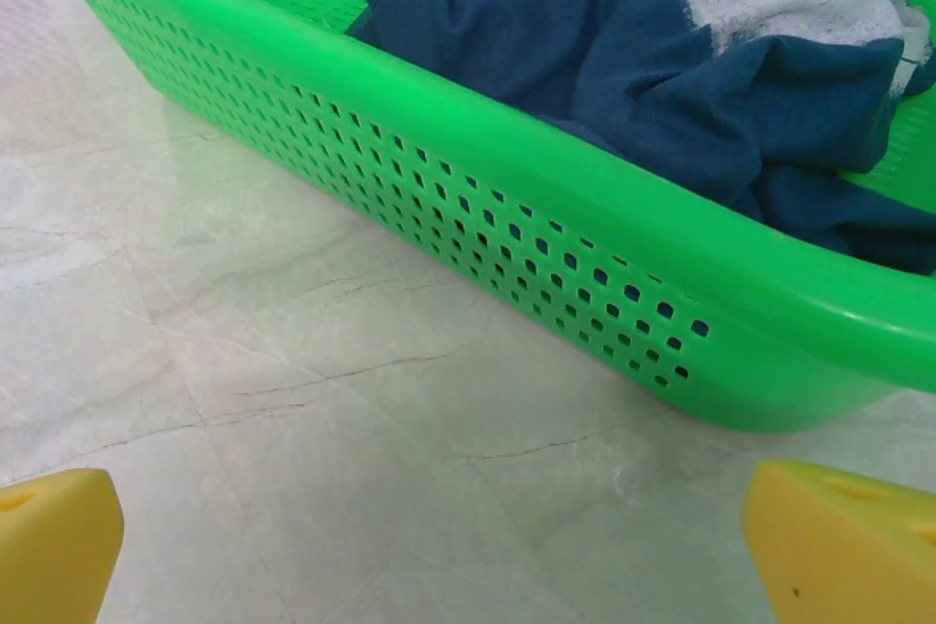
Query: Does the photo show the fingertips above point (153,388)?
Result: No
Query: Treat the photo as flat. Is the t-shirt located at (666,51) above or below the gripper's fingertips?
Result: Above
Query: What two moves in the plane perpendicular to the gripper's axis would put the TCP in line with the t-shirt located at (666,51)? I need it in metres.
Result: Right: 0.069 metres and up: 0.048 metres
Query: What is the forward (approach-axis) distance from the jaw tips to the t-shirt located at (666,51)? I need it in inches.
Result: 4.7 inches
